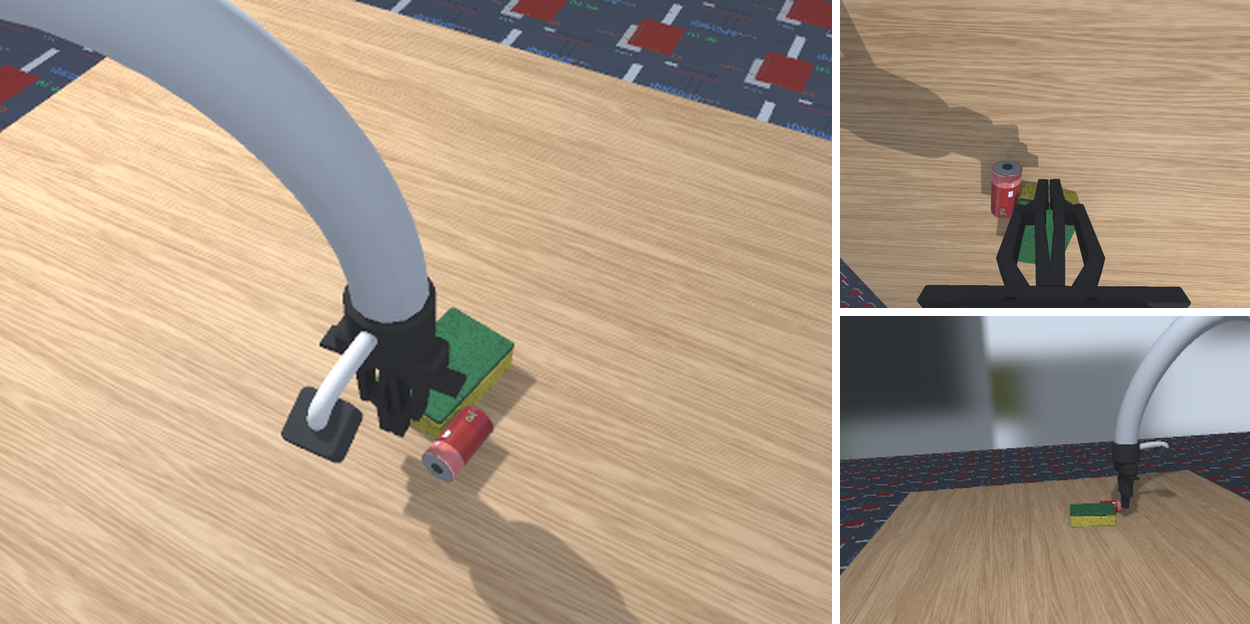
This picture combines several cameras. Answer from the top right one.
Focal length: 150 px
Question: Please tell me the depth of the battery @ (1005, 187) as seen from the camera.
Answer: 154mm

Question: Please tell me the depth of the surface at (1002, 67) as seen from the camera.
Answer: 135mm

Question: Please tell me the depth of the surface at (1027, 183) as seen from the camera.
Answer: 191mm

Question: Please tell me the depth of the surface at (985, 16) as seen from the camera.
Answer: 120mm

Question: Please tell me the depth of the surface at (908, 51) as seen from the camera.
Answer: 132mm

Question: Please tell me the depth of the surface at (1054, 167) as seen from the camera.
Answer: 180mm

